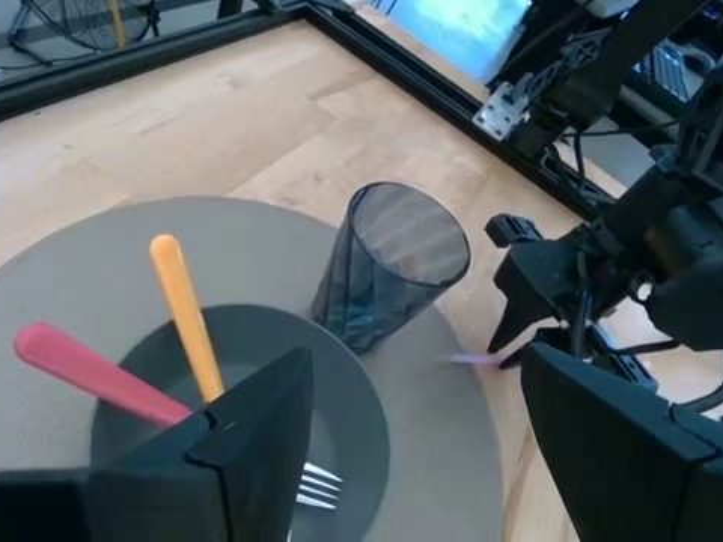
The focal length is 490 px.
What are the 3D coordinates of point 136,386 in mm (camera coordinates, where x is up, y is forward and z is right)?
(-58, 247, -114)

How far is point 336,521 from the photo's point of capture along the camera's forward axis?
0.947ft

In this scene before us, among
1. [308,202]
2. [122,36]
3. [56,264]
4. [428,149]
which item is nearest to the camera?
[56,264]

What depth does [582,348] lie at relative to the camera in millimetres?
357

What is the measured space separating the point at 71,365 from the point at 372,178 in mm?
374

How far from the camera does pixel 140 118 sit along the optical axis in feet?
1.488

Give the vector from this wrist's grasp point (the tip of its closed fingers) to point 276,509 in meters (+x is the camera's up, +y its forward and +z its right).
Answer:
(-0.019, -0.030, -0.026)

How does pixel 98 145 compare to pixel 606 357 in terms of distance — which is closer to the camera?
pixel 606 357

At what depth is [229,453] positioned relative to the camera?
0.062 metres

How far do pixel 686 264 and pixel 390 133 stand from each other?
1.329 feet

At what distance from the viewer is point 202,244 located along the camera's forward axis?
1.300 feet

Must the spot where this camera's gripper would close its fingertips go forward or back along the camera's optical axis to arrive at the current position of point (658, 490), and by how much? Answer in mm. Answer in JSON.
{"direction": "back", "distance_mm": 46}

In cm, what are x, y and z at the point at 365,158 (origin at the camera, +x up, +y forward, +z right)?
(12.7, 55.7, 0.5)

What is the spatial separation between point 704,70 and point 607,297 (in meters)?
1.207

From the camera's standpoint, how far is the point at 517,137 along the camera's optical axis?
670 mm

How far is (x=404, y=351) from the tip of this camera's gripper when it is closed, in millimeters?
306

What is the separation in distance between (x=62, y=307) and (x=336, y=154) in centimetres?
31.6

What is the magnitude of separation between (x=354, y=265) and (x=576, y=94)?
44.6cm

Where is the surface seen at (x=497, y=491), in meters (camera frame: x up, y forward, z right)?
(-0.167, 0.364, 0.103)

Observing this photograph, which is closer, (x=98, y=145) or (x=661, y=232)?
(x=661, y=232)

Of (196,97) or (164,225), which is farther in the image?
(196,97)

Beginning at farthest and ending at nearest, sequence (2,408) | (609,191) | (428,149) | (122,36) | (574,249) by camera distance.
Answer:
1. (122,36)
2. (609,191)
3. (428,149)
4. (574,249)
5. (2,408)

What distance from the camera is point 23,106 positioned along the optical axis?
0.403m

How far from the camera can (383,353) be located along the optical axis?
401 millimetres

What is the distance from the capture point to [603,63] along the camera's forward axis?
552mm

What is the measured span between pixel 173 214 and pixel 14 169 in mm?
117

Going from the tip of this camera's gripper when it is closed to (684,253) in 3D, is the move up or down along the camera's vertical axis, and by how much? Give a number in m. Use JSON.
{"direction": "up", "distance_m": 0.030}
